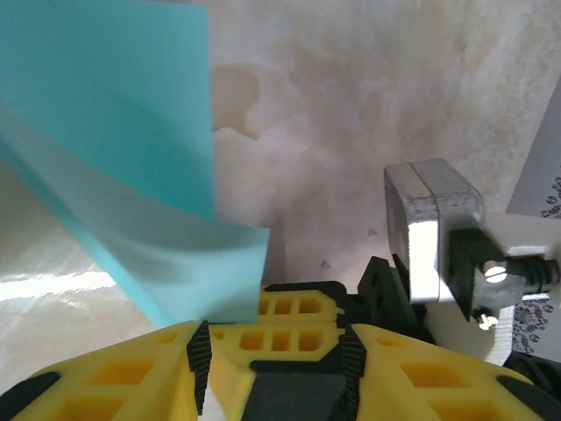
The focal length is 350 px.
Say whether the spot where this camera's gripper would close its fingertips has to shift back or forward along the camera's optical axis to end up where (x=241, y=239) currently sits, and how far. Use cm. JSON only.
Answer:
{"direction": "forward", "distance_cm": 3.8}

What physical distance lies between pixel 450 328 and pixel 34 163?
0.493 ft

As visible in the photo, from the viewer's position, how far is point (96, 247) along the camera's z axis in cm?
11.4

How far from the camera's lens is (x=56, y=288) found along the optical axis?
4.32 inches

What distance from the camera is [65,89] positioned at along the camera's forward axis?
0.308ft

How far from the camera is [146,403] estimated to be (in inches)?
2.18

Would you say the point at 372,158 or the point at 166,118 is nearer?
the point at 166,118

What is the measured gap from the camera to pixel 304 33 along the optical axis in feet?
0.480

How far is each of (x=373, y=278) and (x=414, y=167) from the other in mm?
66

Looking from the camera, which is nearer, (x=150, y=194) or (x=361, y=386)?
(x=361, y=386)

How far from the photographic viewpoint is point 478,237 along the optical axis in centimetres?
10.1

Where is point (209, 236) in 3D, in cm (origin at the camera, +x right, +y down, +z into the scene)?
(-2.5, 0.9, 13.2)

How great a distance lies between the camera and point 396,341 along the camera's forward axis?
78 millimetres

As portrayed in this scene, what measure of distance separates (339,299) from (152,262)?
8.2 cm

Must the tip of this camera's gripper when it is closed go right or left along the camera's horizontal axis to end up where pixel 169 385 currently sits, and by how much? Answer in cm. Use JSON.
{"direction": "left", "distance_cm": 2.1}

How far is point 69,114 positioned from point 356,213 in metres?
0.173

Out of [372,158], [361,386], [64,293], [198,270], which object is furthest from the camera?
[372,158]

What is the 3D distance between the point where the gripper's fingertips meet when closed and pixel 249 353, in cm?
4.5

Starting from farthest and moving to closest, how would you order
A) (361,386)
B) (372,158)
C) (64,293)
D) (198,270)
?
(372,158) → (198,270) → (64,293) → (361,386)

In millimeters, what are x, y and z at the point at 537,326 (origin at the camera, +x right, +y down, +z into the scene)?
(459, 197, 594)

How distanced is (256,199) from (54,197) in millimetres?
81

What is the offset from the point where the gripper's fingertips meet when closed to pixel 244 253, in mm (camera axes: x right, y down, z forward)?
(-12, -19, 38)

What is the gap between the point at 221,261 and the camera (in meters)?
0.132

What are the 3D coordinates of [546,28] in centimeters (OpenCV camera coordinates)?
(30.5, -20.8, 38.4)

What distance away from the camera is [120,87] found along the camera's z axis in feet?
0.338

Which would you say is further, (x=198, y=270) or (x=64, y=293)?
(x=198, y=270)

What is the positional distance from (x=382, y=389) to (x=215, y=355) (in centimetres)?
8.8
